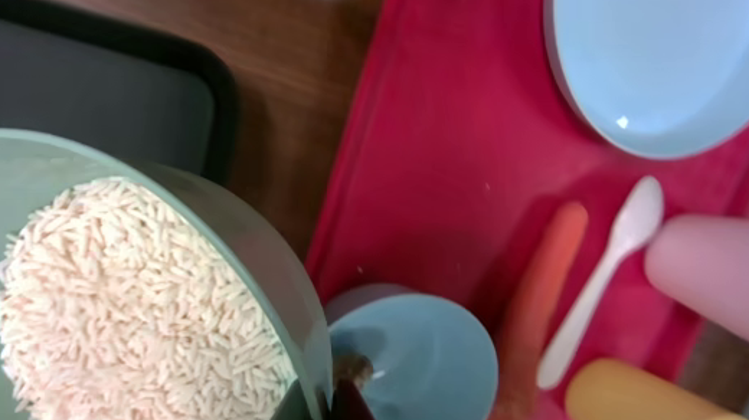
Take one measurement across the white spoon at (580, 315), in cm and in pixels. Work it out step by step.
True size ≈ 15.6 cm
Edge pixels: (538, 386), (659, 185)
Apparent size = √((659 − 538)² + (386 − 185)²) = 235 px
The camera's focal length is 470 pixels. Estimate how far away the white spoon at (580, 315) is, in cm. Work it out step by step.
Distance = focal length × true size / apparent size = 470 × 15.6 / 235 = 31.2 cm
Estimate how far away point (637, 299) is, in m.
0.330
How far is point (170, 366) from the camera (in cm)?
11.0
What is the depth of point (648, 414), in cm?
27.9
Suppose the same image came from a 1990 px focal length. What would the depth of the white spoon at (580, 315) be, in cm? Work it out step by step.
Distance = focal length × true size / apparent size = 1990 × 15.6 / 235 = 132.1 cm
